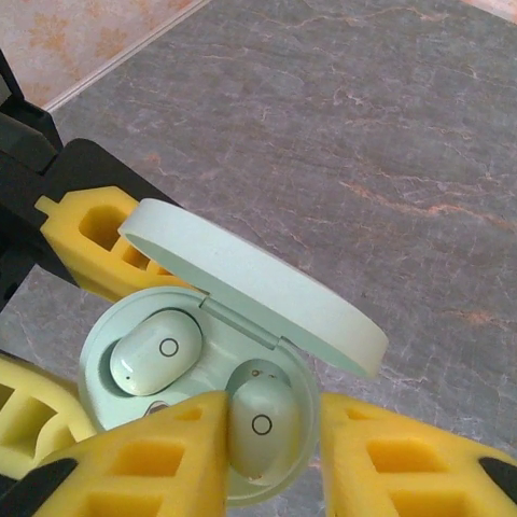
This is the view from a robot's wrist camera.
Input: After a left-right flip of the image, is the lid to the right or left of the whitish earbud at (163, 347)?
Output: left
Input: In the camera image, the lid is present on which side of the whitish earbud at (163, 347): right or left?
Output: right
